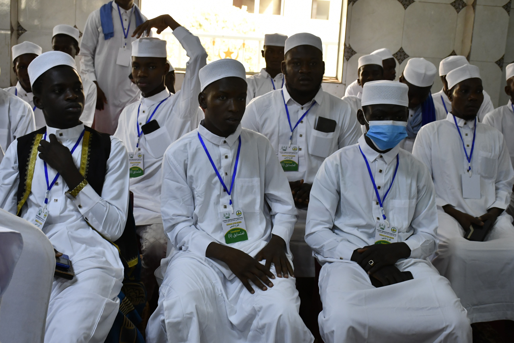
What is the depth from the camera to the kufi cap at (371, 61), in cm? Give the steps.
Edge pixels: (358, 62), (382, 60)
Actual span parallel to the image plane ≈ 16.3 cm
Apparent span = sqrt((382 - 358)^2 + (62 - 60)^2) = 24 px
Focal length ≈ 740 px
Depth = focal length * actual span / apparent span = 740 * 16.3 / 24 = 502.6 cm
